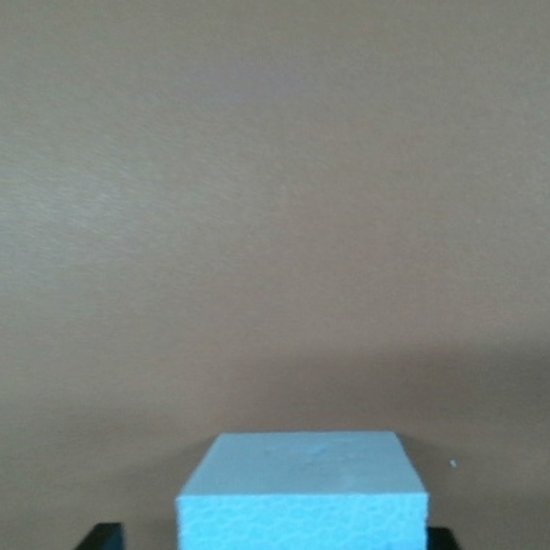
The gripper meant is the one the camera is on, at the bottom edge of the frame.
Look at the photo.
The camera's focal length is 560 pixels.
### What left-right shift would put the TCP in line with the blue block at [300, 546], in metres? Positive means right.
0.007

